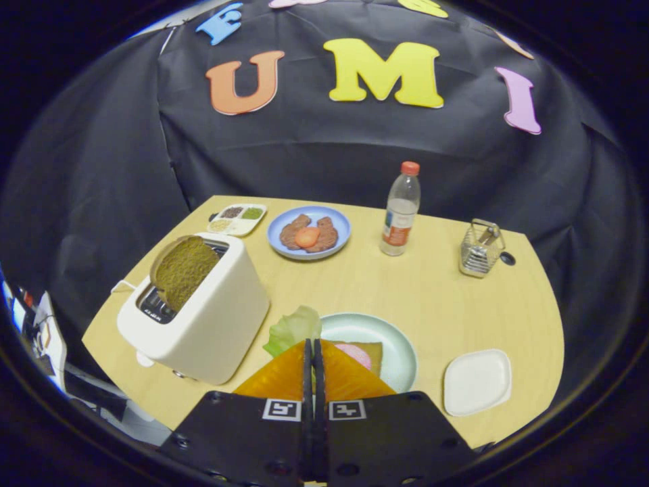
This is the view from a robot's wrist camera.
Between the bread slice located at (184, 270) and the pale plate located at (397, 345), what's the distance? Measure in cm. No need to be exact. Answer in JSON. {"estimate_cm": 32}
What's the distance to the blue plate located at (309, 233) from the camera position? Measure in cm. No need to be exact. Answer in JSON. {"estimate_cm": 52}
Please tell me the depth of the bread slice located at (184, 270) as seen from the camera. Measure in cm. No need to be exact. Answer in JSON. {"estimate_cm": 20}
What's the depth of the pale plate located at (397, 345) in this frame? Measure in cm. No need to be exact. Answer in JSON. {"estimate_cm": 29}
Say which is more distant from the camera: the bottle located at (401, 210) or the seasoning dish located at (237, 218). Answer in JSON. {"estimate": "seasoning dish"}
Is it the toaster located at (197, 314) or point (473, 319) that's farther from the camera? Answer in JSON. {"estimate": "point (473, 319)"}
